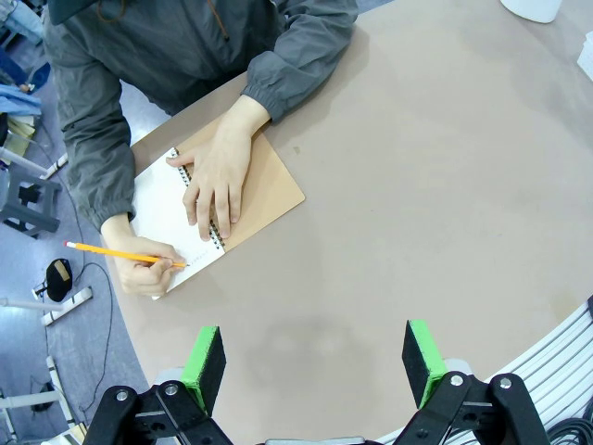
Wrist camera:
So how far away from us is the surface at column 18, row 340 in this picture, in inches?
65.3 inches.
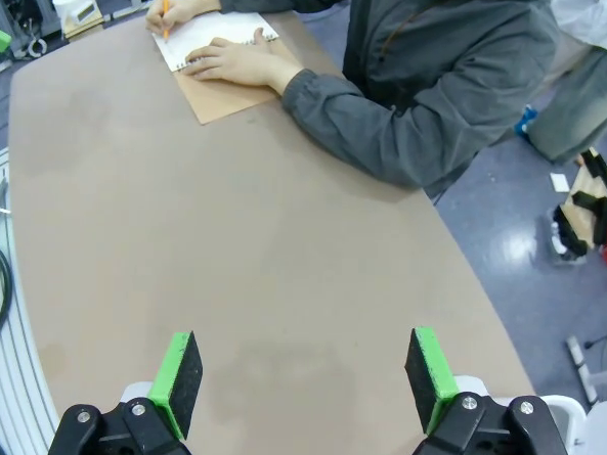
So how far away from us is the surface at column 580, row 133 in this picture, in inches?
58.0 inches.
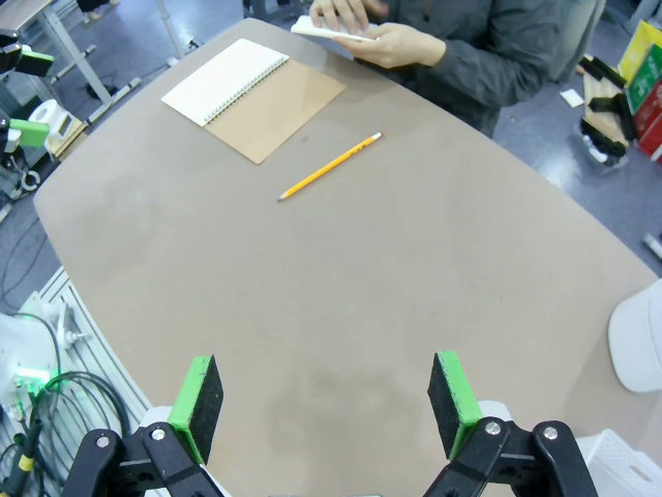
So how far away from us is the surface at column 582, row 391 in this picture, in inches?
14.7 inches.
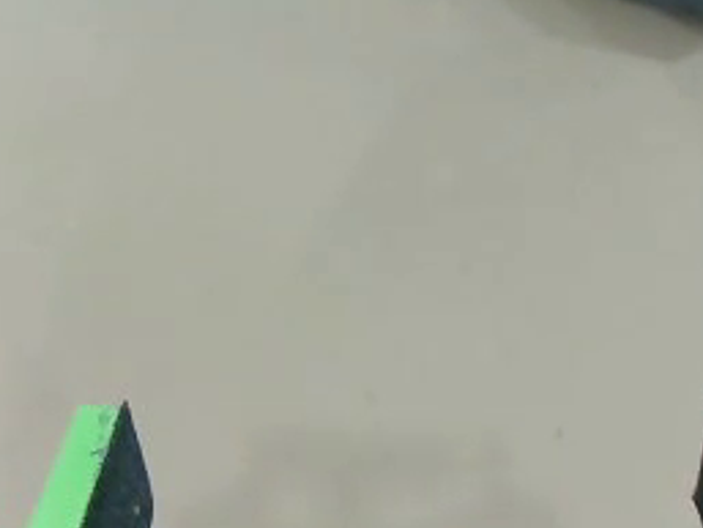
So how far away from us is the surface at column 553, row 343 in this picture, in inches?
18.1 inches.
